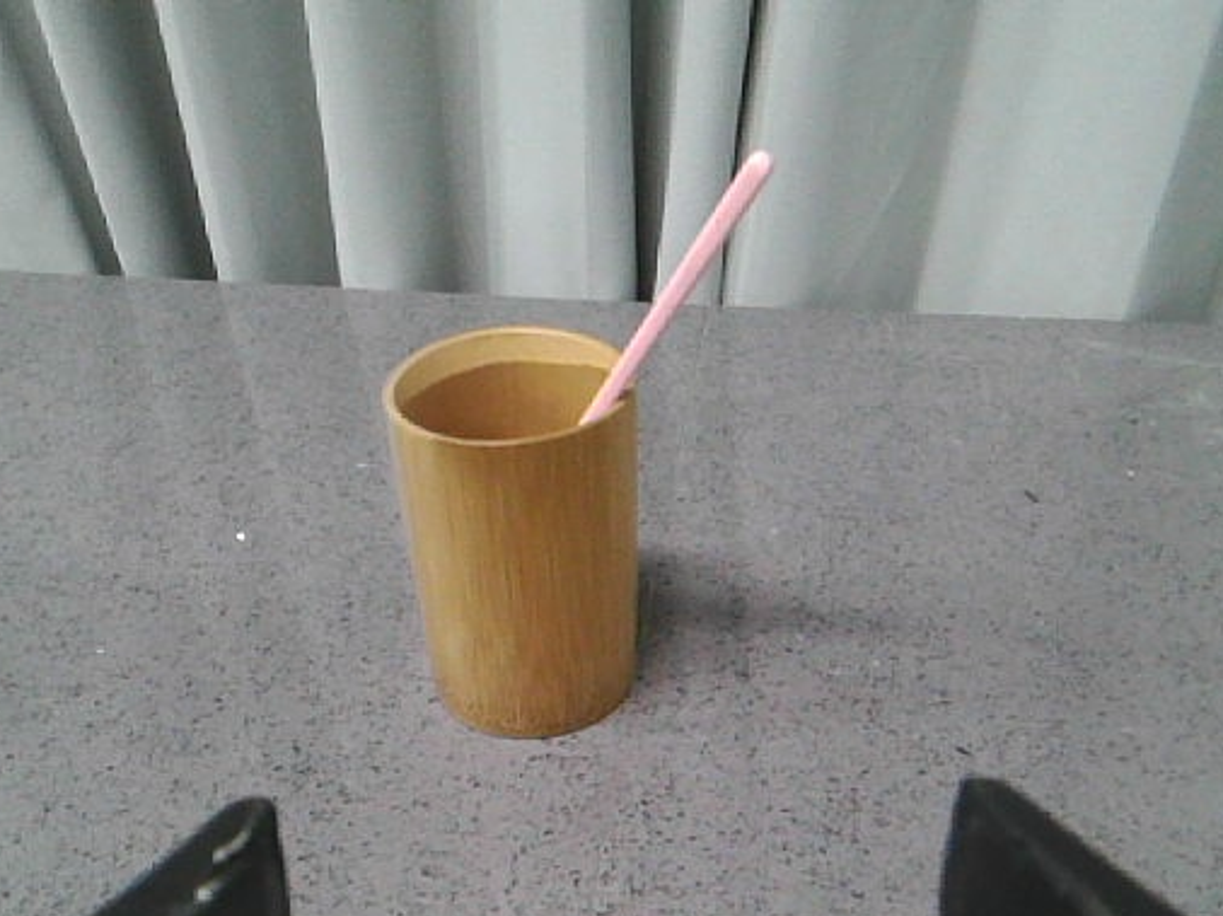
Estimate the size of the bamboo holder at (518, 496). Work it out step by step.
Physical size ≈ 14.6 cm
Opposite edges: (498, 330), (560, 734)
Size in pixels = √((560 - 498)² + (734 - 330)²) = 409 px
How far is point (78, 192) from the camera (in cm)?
76.1
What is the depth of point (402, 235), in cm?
74.2
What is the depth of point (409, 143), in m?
0.715
